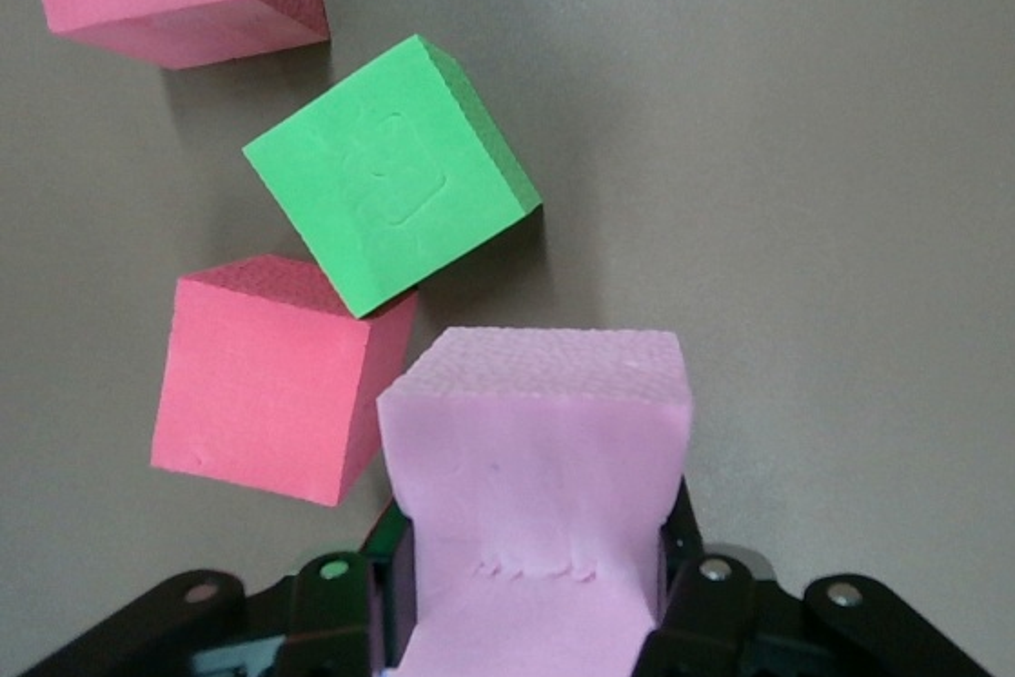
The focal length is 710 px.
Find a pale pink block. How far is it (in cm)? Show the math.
Pixel: (534, 443)
Edges: (407, 512), (667, 512)
Apparent size = 667 - 407 = 260 px
Physical size ~ 5.0 cm
Distance = focal length * physical size / apparent size = 710 * 5.0 / 260 = 13.7 cm
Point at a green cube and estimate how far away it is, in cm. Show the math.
Pixel: (393, 171)
Edges: (336, 87), (452, 260)
Apparent size = sqrt((452 - 336)**2 + (260 - 87)**2) = 208 px
Physical size ~ 5.9 cm
Distance = focal length * physical size / apparent size = 710 * 5.9 / 208 = 20.1 cm
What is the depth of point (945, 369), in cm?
27.4
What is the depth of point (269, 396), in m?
0.214
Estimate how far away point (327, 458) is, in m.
0.217
